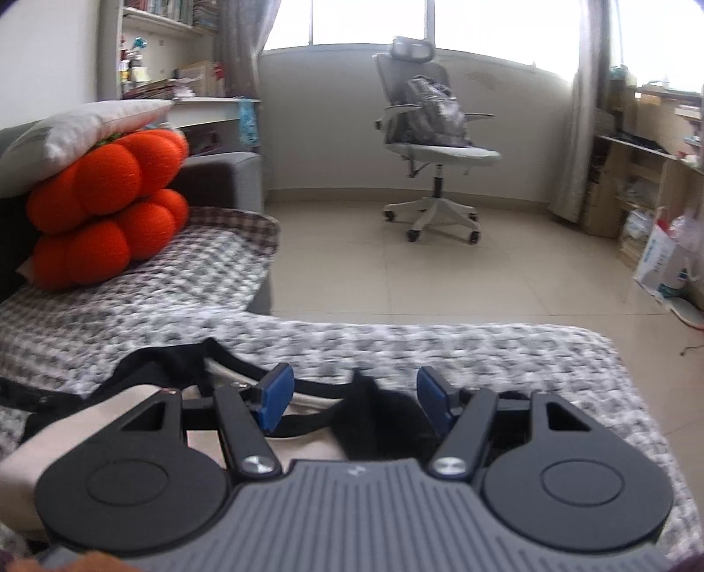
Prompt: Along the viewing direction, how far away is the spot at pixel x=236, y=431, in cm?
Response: 6.6 cm

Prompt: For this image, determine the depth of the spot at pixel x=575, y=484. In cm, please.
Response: 4.0 cm

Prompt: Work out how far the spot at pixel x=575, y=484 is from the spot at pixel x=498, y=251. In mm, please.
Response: 1487 mm

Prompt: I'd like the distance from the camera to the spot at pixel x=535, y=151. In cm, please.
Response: 181.2 cm

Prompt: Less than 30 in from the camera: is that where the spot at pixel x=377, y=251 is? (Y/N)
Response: N

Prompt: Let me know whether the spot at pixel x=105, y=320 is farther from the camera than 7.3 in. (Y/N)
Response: Y

